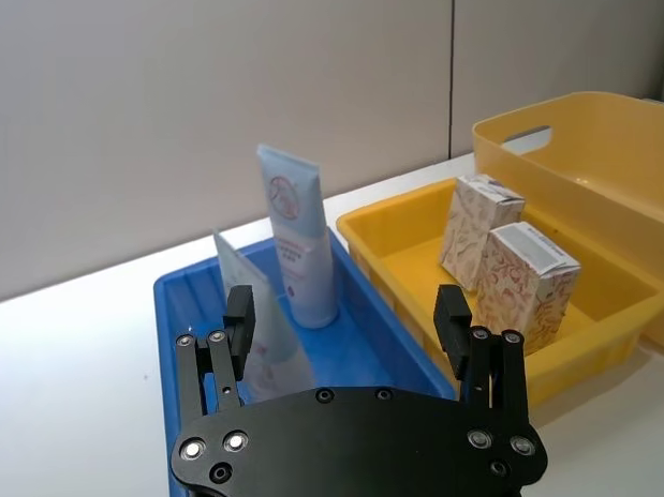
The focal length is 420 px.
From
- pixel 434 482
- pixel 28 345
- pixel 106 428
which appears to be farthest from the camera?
pixel 28 345

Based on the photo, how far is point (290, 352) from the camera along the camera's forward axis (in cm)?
24.8

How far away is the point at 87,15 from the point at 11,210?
0.705ft

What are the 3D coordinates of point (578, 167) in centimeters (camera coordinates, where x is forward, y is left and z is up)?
(53.9, -31.7, 10.4)

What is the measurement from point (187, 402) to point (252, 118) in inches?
16.70

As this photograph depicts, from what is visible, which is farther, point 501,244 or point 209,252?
point 209,252

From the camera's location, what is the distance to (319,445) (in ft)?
0.342

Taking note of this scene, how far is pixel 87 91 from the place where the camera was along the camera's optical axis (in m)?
0.407

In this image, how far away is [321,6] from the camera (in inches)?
18.23

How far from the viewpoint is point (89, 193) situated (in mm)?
466

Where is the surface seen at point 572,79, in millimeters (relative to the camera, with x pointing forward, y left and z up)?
(642, -369, 260)

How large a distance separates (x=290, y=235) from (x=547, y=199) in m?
0.240

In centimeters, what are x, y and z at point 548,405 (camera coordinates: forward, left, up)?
(32.6, -16.8, -12.2)

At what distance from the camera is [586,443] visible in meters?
0.300

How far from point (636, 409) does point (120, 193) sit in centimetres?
53.5

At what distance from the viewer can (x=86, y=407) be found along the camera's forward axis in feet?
1.236

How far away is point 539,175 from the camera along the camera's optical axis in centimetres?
38.9

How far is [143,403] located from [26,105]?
298mm

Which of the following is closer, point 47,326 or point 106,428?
point 106,428

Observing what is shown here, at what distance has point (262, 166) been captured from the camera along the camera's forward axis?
348 mm

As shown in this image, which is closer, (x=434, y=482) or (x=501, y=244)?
(x=434, y=482)

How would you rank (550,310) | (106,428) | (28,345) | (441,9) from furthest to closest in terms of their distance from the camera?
(441,9) > (28,345) > (106,428) > (550,310)

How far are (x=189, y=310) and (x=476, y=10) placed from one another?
1.644 feet
